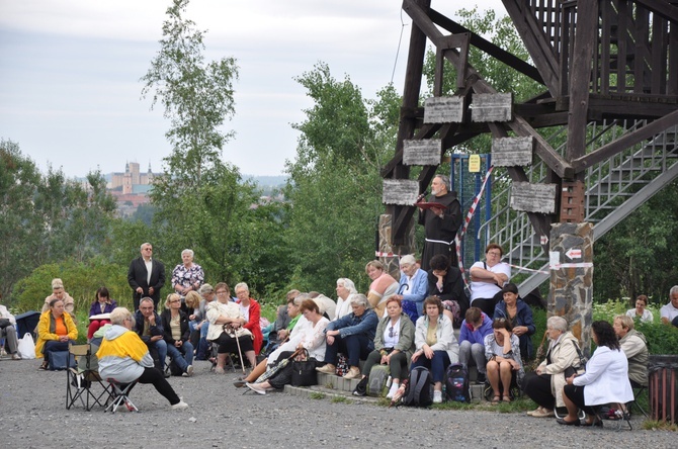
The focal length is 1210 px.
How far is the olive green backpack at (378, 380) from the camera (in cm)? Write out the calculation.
Edge pixels: (380, 364), (376, 396)
Real size: about 39.0 cm
Size in pixels = sqrt((380 - 376)^2 + (396 - 364)^2) = 32 px
Distance from the camera = focal length * real size / size in pixels = 1210 * 39.0 / 32 = 1474.7 cm
